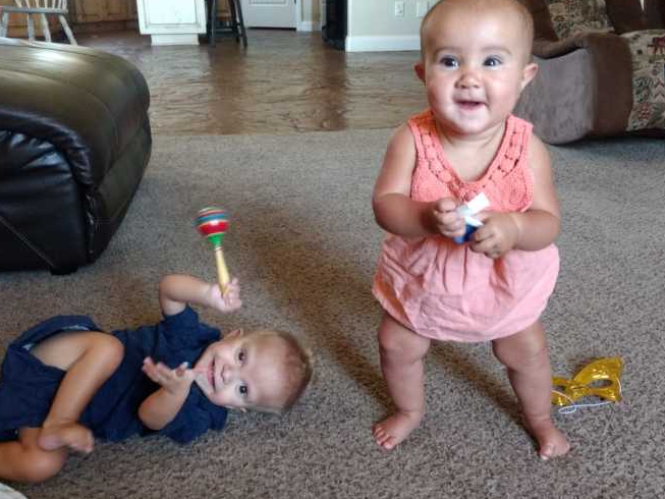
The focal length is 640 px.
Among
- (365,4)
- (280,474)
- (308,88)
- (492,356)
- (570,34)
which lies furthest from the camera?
(365,4)

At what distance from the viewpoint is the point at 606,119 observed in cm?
238

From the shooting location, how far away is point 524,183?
855 mm

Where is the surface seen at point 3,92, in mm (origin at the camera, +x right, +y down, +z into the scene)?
(-698, -333, 1357)

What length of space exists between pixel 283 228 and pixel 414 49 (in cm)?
433

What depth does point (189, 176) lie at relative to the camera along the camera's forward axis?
2.25 metres

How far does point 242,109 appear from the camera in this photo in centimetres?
341

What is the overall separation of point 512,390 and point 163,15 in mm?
5991

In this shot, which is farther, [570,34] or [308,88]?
[308,88]

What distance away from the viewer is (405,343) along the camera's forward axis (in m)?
0.95

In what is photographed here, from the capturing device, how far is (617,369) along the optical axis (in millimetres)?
1116

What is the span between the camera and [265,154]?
253 centimetres

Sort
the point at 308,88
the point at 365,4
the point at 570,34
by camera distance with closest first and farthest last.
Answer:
1. the point at 570,34
2. the point at 308,88
3. the point at 365,4

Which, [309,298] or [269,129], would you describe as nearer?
[309,298]

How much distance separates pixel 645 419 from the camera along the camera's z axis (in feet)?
3.37

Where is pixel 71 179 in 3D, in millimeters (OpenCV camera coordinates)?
(-572, -153, 1399)

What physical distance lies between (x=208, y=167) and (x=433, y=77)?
5.47 ft

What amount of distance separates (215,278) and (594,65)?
1636mm

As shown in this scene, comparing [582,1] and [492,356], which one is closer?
[492,356]

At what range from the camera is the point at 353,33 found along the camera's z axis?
18.4 feet

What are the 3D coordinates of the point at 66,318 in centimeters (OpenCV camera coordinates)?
(-42, 11, 100)

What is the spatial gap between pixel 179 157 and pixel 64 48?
1.93ft

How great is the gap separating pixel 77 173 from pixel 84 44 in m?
5.71
